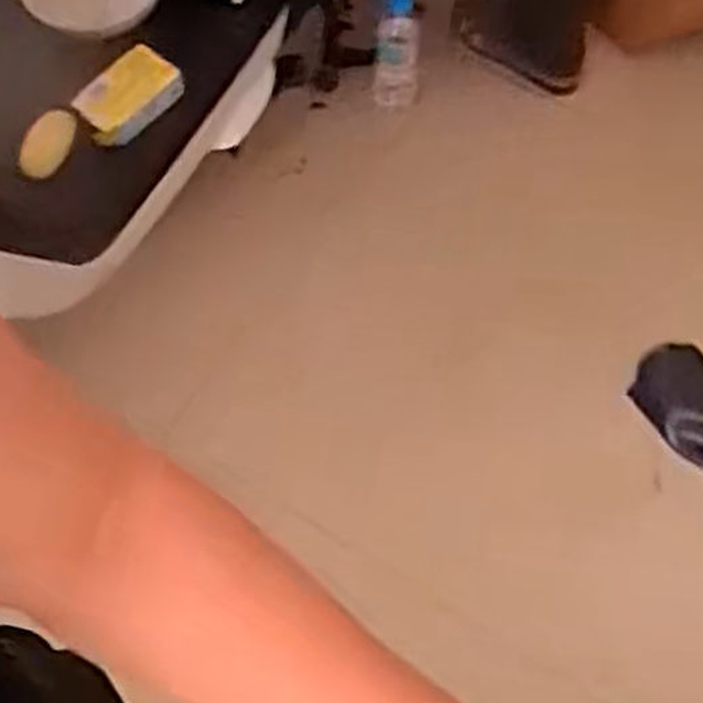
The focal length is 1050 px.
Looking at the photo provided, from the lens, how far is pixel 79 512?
34.5 centimetres

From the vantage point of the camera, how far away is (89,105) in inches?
47.66

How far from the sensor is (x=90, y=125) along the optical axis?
1.20 metres

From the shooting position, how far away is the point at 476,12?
1666mm

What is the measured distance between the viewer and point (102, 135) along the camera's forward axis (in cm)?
120.1

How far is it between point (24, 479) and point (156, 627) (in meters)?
0.08

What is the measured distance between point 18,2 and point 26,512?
3.820 ft

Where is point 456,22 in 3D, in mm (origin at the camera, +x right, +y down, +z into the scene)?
(166, -527, 1686)

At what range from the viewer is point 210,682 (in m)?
0.38

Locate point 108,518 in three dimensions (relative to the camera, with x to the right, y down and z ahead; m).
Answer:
(-0.082, 0.056, 0.352)

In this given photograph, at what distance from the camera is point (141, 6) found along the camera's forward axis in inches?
51.59

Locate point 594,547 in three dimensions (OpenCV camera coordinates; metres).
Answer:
(0.411, 0.333, 1.811)

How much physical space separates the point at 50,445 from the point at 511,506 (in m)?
1.71

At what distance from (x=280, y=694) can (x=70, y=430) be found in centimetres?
12.9

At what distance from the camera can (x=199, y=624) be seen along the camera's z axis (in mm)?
374

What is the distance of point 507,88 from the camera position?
5.832 ft
